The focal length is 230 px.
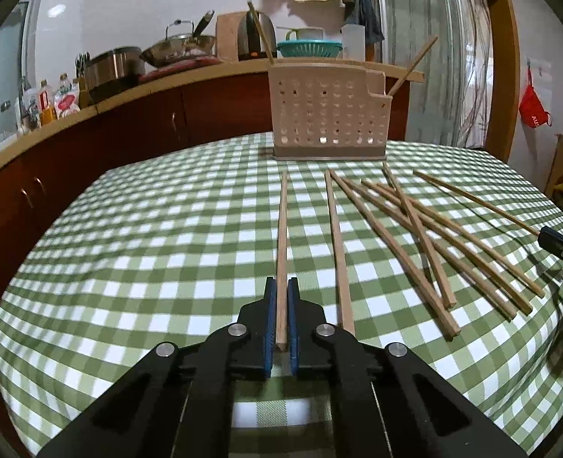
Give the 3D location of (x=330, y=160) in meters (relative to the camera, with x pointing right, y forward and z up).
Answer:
(0.075, 0.337, 0.104)

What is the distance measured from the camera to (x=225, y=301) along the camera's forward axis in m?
0.146

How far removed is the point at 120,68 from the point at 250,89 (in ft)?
1.990

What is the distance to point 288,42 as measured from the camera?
715 mm

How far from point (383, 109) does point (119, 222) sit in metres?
0.396

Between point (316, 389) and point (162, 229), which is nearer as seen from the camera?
point (316, 389)

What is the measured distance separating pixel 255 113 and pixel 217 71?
0.181 metres

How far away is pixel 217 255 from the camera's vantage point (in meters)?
0.182

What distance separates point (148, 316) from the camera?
13.4 cm

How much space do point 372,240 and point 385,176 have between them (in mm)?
146

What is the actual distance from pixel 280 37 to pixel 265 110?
494mm

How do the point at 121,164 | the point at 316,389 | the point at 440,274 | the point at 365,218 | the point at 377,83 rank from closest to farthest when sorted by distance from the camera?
the point at 316,389
the point at 440,274
the point at 365,218
the point at 377,83
the point at 121,164

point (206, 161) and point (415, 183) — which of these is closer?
point (415, 183)

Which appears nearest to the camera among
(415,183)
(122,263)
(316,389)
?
(316,389)

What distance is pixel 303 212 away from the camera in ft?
0.744

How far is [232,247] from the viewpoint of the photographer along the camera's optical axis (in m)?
0.189

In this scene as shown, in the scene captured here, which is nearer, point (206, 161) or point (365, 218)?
point (365, 218)

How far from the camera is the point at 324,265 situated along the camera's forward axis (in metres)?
0.168

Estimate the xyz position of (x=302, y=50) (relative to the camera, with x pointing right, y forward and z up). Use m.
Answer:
(0.085, 0.738, 0.726)

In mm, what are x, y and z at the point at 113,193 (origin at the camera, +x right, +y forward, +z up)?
(-279, 307, 59)

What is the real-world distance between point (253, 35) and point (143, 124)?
48.7cm

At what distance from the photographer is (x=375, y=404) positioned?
1.66 inches

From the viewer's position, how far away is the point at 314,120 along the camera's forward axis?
11.85 inches
